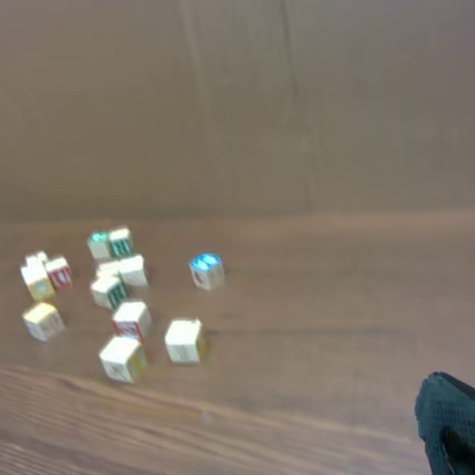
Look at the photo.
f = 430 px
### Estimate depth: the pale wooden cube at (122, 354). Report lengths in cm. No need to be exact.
41

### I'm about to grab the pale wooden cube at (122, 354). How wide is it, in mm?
44

